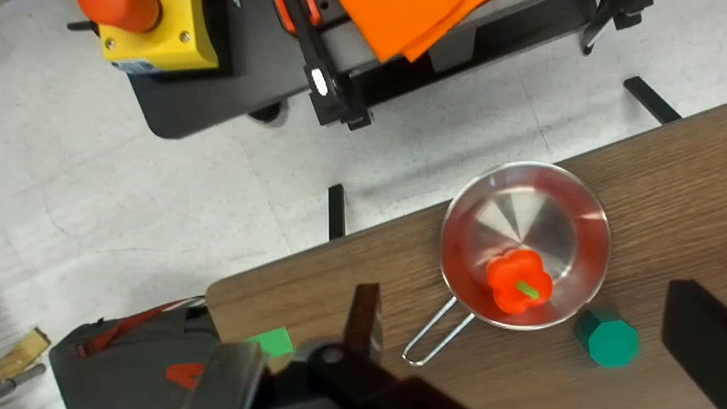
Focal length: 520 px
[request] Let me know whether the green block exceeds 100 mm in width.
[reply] No
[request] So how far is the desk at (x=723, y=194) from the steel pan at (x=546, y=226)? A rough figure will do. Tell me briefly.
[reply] Straight-line distance, the desk to the steel pan: 150 mm.
